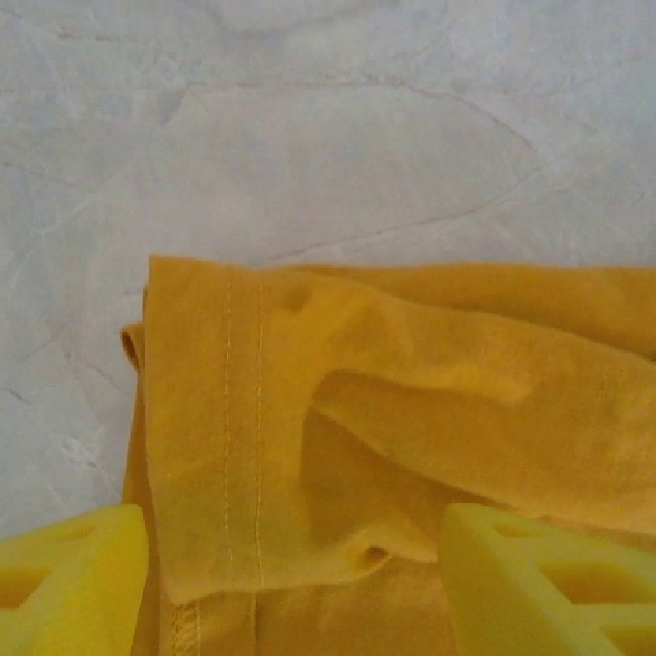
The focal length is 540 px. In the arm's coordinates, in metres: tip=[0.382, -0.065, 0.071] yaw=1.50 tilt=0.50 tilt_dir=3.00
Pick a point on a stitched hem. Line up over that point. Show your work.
Stitched hem: pixel (242, 451)
Going straight down, the gripper lands at: (288, 500)
Error right in the image ~ -0.010 m
Error up in the image ~ 0.010 m
Image right, in the arm's axes = (cos(yaw), sin(yaw)) = (cos(1.50), sin(1.50)) = (0.071, 0.997)
Image up, in the arm's axes = (-sin(yaw), cos(yaw)) = (-0.997, 0.071)
Move = error right * image right + error up * image up = -0.010 * (0.071, 0.997) + 0.010 * (-0.997, 0.071) = (-0.011, -0.009) m
Goal = tip + move = (0.382, -0.065) + (-0.011, -0.009) = (0.371, -0.074) m
Distance to move = sqrt((-0.011)**2 + (-0.009)**2) = 0.014 m
Lined up to begin with (within 0.02 m)? 0.014 < 0.02, so yes
